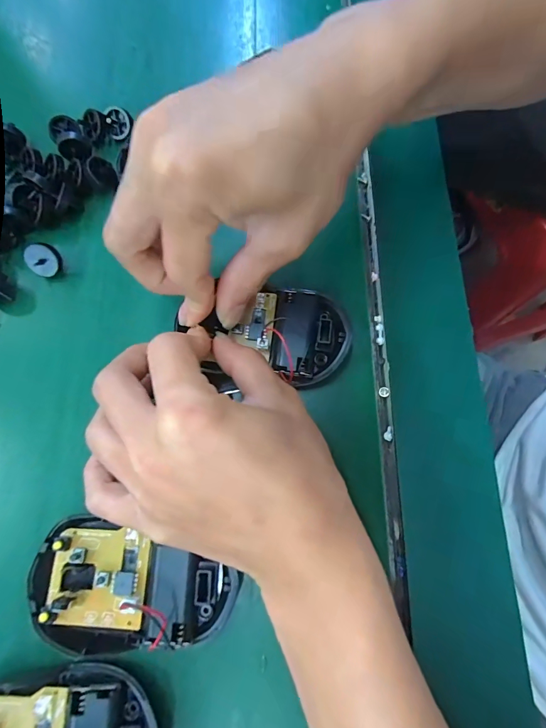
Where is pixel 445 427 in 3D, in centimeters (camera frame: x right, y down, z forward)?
(9.6, 3.5, 20.2)

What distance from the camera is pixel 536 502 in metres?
0.269

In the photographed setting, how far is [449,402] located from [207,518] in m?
0.148

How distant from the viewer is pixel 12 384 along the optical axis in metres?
0.214

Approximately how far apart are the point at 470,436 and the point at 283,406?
11.4 cm

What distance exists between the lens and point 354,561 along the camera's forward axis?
131mm

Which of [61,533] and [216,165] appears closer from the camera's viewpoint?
[216,165]

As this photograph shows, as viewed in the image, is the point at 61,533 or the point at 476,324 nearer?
the point at 61,533

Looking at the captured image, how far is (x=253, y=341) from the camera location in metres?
0.206

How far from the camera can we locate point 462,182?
52.3 centimetres

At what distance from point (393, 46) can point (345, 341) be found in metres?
0.125

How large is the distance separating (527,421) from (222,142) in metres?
0.340

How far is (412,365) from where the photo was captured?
0.218m

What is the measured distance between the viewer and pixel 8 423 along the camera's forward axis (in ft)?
0.678

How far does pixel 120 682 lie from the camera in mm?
162

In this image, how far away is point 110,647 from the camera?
0.168 m

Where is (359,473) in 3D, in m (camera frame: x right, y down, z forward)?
(0.047, 0.060, 0.198)

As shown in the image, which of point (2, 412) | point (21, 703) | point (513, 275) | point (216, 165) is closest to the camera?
point (216, 165)

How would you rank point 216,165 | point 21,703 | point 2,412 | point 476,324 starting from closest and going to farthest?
point 216,165 < point 21,703 < point 2,412 < point 476,324

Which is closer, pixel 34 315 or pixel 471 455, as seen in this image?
pixel 471 455

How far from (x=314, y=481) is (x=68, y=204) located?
231 mm

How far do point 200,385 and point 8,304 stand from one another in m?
0.169

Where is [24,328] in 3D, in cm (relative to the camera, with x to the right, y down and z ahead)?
(-15.2, -2.2, 22.3)
